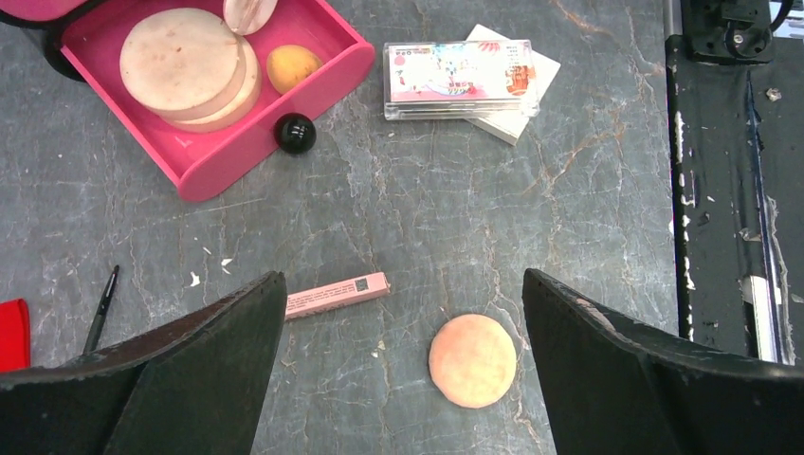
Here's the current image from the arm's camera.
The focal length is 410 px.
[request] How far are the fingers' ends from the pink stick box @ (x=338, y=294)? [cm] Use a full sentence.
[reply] The Euclidean distance from the gripper fingertips to the pink stick box is 13.5 centimeters.
